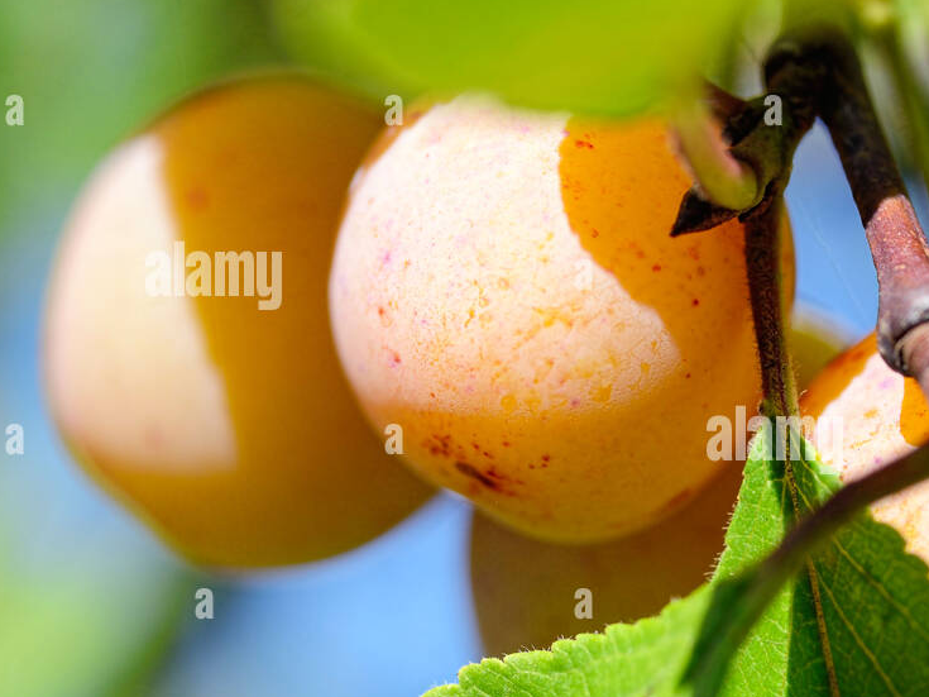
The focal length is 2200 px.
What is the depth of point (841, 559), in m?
0.11
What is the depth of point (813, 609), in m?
0.11
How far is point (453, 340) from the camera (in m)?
0.12
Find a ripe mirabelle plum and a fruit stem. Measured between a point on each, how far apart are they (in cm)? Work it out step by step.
Ripe mirabelle plum: pixel (220, 330), depth ≈ 14.1 cm
Fruit stem: pixel (913, 111), depth ≈ 14.9 cm
Gap across the image ≈ 4.8 cm
Depth gap = 14.9 − 14.1 = 0.8 cm
Total distance = √(gap across the image² + depth gap²) = √(4.8² + 0.8²) = 4.9 cm
